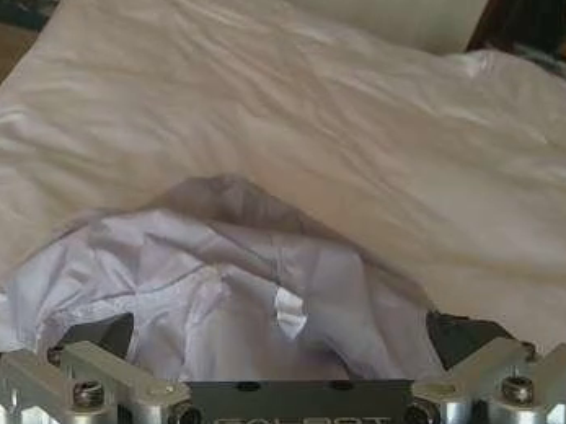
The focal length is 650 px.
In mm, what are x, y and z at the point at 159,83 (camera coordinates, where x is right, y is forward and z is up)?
(-178, 905, 183)

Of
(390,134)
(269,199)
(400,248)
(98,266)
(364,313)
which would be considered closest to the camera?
(98,266)

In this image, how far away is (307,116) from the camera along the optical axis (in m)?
0.997

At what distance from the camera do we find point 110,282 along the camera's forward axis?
41.9 centimetres

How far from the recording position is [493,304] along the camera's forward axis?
2.331ft

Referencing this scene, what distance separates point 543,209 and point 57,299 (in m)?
0.794

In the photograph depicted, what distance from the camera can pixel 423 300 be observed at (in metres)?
0.586

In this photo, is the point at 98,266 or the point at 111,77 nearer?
the point at 98,266

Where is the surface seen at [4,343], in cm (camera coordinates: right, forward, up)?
(-18.3, 41.5, -8.6)

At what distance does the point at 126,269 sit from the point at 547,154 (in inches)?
41.92

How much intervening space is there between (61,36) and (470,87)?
1.119 meters

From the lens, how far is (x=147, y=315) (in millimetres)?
429

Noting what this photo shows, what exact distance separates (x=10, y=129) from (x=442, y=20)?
366.4 centimetres

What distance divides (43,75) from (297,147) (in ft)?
1.153

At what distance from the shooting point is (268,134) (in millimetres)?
879

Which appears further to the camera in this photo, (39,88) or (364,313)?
(39,88)

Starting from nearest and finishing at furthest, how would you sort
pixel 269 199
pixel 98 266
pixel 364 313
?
pixel 98 266, pixel 364 313, pixel 269 199

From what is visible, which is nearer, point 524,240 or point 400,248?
point 400,248

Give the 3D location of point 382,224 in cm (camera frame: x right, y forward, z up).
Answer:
(11.8, 78.2, -1.4)

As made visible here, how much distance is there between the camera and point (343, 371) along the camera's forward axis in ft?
1.638

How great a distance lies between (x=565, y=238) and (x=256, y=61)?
24.51 inches

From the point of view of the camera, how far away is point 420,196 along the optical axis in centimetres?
90.2

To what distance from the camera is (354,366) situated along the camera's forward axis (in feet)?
1.679
